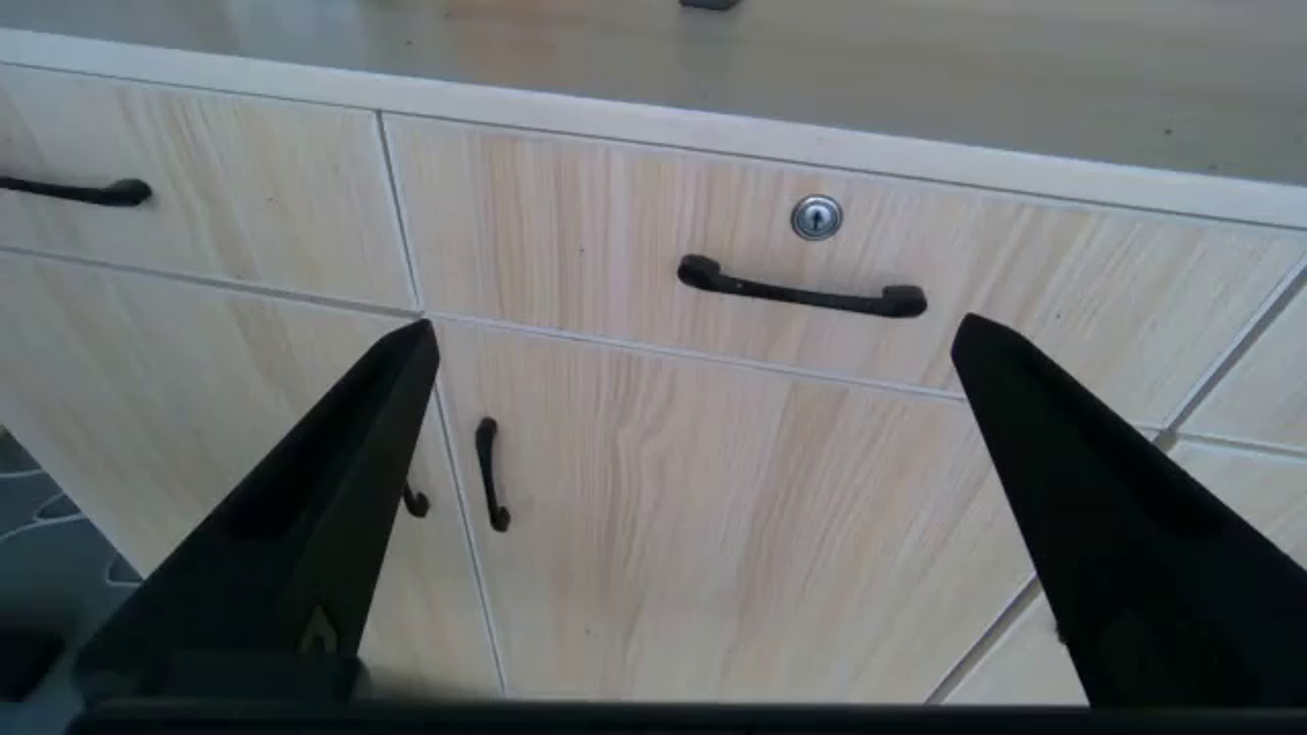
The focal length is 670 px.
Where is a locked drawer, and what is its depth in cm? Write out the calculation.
Position in the image: (819, 217)
Edge pixels: (404, 215), (1235, 331)
Span in the image = sqrt((1235 - 404)**2 + (331 - 215)**2) = 839 px
True span ~ 41.3 cm
Depth = focal length * true span / span in the image = 670 * 41.3 / 839 = 33.0 cm
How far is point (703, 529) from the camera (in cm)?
48.3
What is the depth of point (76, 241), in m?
0.395
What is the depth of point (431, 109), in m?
0.303
